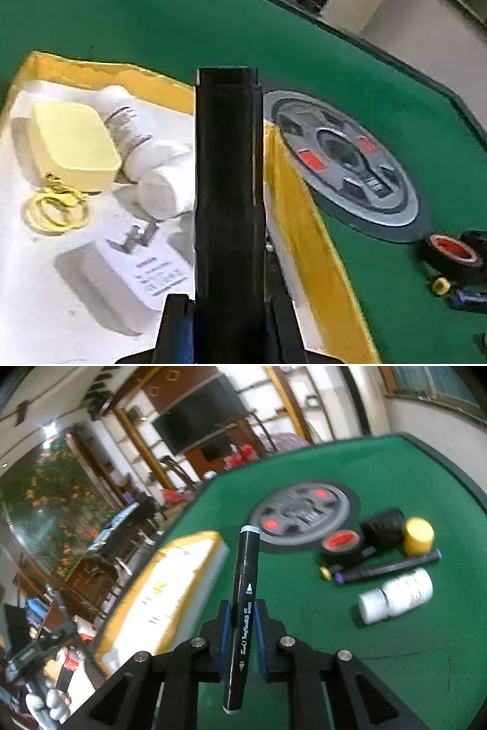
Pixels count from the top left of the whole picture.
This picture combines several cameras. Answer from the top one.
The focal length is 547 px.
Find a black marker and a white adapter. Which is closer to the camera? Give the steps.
Black marker: at (230, 178), depth ≈ 11.3 cm
White adapter: at (115, 276), depth ≈ 24.1 cm
Compare the depths: 11.3 < 24.1
Closer: black marker
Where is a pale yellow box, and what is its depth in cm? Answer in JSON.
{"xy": [70, 145], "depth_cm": 29.2}
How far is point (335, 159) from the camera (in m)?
0.505
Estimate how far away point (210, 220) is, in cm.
11.4
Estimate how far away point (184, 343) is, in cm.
10.1
